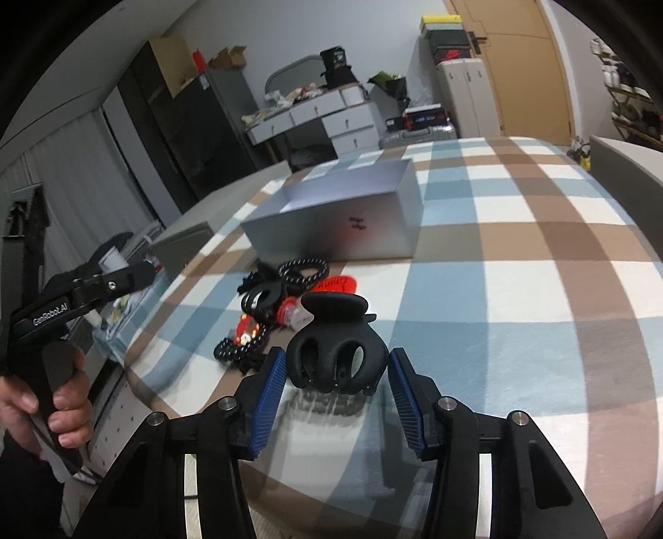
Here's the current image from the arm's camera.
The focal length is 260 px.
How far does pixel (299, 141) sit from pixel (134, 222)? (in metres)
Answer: 2.341 metres
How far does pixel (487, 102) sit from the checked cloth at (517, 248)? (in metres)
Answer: 1.607 metres
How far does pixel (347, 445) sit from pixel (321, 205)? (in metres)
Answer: 0.184 metres
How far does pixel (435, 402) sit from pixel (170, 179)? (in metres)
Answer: 3.078 metres
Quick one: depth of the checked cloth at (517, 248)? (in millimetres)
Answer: 177 millimetres
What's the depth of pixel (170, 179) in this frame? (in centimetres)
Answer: 218.3 centimetres
